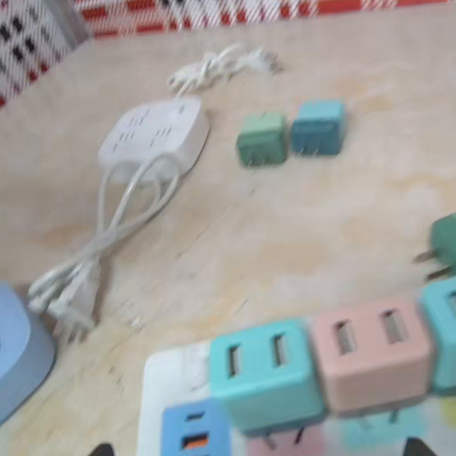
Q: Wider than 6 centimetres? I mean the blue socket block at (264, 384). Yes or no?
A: No.
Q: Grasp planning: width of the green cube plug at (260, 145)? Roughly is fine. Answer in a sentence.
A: The real width of the green cube plug at (260, 145) is roughly 4 centimetres.
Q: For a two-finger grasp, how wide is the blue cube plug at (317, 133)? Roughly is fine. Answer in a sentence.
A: The breadth of the blue cube plug at (317, 133) is about 5 centimetres.
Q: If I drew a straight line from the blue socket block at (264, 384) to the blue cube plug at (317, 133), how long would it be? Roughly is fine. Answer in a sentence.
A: A string stretched from the blue socket block at (264, 384) to the blue cube plug at (317, 133) would measure 23 centimetres.
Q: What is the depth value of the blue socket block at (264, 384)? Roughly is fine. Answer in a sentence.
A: In camera coordinates, the blue socket block at (264, 384) has a depth of 14 centimetres.
